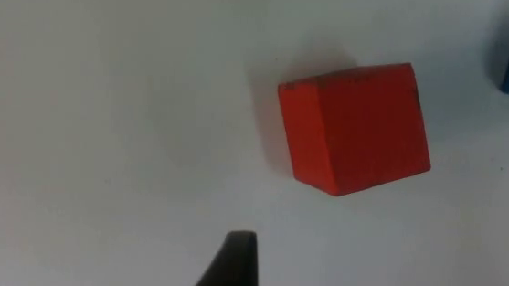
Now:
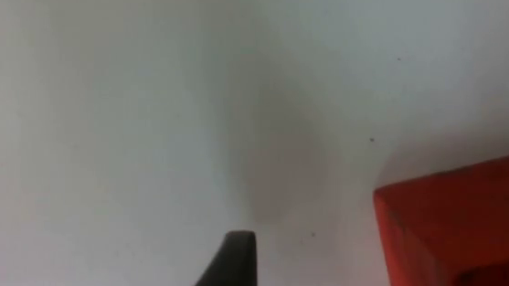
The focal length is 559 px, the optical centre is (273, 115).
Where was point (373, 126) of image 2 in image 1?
[279, 54]
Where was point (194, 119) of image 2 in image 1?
[188, 45]
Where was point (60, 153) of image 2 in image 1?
[117, 59]
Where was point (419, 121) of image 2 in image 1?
[302, 53]
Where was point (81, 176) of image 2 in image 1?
[127, 73]
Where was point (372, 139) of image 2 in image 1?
[279, 61]
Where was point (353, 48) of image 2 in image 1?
[269, 13]
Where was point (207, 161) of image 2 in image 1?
[195, 68]
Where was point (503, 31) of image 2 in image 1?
[339, 9]
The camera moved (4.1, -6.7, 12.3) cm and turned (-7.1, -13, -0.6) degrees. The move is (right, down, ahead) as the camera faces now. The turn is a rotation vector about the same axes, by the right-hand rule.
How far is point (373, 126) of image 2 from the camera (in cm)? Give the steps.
Match in image 1: (279, 54)
Lens distortion: small
Corrected for the turn = (279, 54) rotated by (7.1, 13, 0.6) degrees = (411, -20)
Disparity in y = -20 − 126 = -146 px
Pixels from centre = -20 − 115 = -135 px
Depth = (focal length × move down − pixels from centre × move ahead) ÷ disparity = (559 × (-6.7) − (-135) × 12.3) ÷ (-146) = (-3745.3 − (-1660.5)) ÷ (-146) = -2084.8 ÷ (-146) = 14.3 cm
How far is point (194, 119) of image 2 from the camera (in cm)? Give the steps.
Match in image 1: (188, 45)
Lens distortion: small
Corrected for the turn = (188, 45) rotated by (7.1, 13, 0.6) degrees = (316, -26)
Disparity in y = -26 − 119 = -145 px
Pixels from centre = -26 − 115 = -141 px
Depth = (focal length × move down − pixels from centre × move ahead) ÷ disparity = (559 × (-6.7) − (-141) × 12.3) ÷ (-145) = (-3745.3 − (-1734.3)) ÷ (-145) = -2011 ÷ (-145) = 13.9 cm
